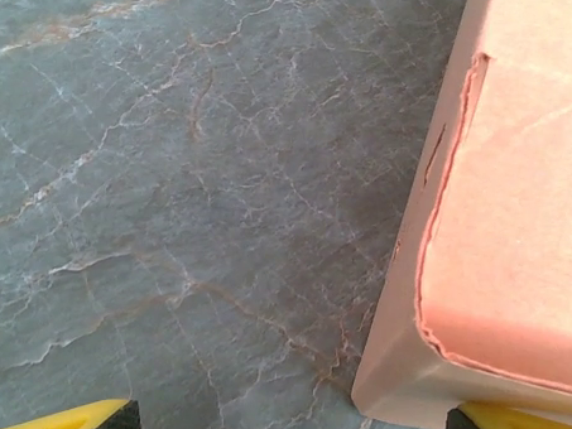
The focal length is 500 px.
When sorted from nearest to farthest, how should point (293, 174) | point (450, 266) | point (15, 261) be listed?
point (450, 266) → point (15, 261) → point (293, 174)

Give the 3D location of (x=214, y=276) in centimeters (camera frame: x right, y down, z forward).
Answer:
(-2.3, 2.0, 15.5)

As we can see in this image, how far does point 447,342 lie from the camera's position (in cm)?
7.0

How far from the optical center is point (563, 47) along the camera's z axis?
8.1cm

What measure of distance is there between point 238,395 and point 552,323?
98mm

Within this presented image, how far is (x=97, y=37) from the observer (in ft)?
0.584

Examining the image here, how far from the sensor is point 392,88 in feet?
0.636

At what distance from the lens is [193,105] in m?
0.176

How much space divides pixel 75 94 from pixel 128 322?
80mm

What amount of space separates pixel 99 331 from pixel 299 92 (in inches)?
4.23

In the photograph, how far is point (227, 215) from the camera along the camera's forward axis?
164mm

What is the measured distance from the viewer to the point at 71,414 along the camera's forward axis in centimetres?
8.1

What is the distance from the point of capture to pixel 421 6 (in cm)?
21.1

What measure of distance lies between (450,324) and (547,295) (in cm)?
1.5

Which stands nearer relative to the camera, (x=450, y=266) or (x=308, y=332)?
(x=450, y=266)

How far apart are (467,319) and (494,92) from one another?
0.117ft

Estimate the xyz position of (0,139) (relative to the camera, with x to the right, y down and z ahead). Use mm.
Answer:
(-91, -24, 159)

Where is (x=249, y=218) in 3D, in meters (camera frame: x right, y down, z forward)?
(-0.012, 0.002, 0.165)

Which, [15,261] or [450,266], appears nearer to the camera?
[450,266]

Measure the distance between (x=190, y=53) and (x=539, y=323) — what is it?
15.2cm

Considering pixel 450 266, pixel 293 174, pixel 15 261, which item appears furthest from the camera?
pixel 293 174

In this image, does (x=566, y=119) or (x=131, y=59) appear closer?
(x=566, y=119)

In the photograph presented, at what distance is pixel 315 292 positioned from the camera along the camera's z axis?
160mm
